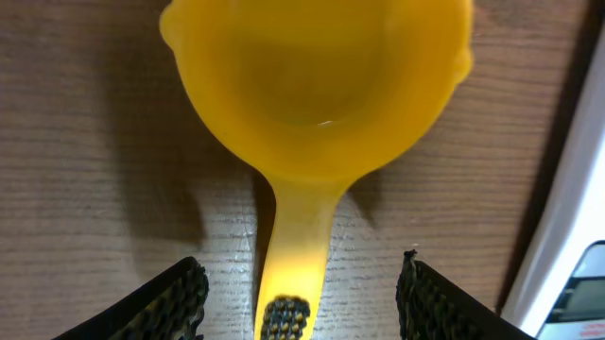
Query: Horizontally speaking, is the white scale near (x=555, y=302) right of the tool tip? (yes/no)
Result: Yes.
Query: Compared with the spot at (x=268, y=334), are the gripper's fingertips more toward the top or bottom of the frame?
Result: Top.
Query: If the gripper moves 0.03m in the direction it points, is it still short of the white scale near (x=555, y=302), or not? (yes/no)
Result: No.
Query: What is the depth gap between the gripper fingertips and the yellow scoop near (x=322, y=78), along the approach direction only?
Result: 3.0cm.
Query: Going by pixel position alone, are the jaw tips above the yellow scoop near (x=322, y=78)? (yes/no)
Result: No.
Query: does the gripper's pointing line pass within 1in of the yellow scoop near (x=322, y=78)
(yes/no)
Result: No.
